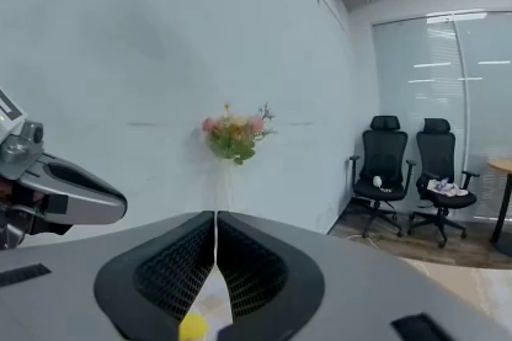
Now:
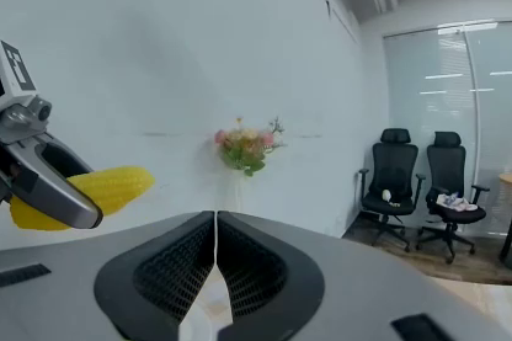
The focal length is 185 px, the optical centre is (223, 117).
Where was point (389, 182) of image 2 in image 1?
[380, 168]
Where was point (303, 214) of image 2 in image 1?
[295, 202]
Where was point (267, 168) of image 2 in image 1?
[257, 155]
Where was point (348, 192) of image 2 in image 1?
[339, 179]
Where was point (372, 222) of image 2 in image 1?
[364, 208]
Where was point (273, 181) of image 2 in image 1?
[263, 169]
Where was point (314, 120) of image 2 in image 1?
[304, 107]
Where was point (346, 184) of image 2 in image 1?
[337, 170]
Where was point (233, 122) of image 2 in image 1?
[221, 109]
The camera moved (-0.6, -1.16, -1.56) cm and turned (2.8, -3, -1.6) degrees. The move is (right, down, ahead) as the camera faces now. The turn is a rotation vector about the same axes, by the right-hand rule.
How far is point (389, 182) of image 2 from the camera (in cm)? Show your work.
Same point in image 1: (380, 168)
Lens distortion: too large to triangulate
Depth by eye ≈ 158.7 cm
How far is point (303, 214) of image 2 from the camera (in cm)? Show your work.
Same point in image 1: (295, 202)
Lens distortion: too large to triangulate
Depth by eye ≈ 92.8 cm
